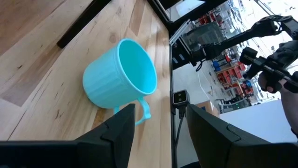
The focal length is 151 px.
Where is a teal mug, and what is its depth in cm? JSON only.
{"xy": [119, 74], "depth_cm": 18.7}
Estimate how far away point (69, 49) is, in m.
0.245
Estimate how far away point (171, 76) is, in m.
0.566
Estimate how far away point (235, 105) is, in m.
3.987
